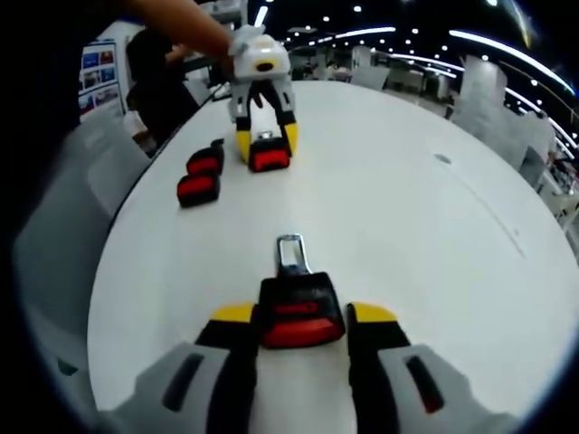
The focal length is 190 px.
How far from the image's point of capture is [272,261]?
156mm

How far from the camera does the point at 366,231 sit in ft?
0.577

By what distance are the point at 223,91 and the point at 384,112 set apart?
84.3 cm

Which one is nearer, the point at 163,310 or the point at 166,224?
the point at 163,310

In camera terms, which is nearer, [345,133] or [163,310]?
[163,310]

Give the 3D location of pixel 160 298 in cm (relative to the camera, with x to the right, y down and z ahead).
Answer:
(-11.7, 6.7, 12.5)

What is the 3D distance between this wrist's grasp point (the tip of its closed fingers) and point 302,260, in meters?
0.038

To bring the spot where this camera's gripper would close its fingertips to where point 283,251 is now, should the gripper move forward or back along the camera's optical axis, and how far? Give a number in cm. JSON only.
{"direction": "forward", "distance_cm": 2.9}

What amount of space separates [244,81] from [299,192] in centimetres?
18.5

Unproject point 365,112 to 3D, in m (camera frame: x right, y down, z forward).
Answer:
(0.217, -0.336, 0.492)

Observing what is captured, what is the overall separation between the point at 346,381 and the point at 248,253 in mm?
128

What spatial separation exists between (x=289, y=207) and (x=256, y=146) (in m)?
0.104

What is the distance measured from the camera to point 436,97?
10.529 feet

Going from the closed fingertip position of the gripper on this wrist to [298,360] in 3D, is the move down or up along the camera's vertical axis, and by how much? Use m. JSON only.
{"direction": "down", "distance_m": 0.029}

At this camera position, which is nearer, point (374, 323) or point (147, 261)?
point (374, 323)

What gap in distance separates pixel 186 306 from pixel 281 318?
8.4cm

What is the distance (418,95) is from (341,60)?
2.448 metres

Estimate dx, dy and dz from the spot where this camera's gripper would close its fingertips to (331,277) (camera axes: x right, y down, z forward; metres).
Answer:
(0.024, -0.018, 0.019)

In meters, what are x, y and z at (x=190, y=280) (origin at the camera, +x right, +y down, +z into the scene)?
(-0.090, 0.051, 0.140)

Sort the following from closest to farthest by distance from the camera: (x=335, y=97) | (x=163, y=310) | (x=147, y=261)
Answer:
(x=163, y=310), (x=147, y=261), (x=335, y=97)

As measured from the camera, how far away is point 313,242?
0.552 ft

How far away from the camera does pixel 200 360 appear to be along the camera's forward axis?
0.167ft

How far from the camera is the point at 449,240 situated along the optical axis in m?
0.164

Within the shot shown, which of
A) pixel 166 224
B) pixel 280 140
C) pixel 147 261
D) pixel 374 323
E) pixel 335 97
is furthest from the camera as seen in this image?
pixel 335 97

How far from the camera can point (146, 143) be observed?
1213 mm

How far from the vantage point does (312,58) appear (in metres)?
4.051

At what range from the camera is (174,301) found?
125 mm
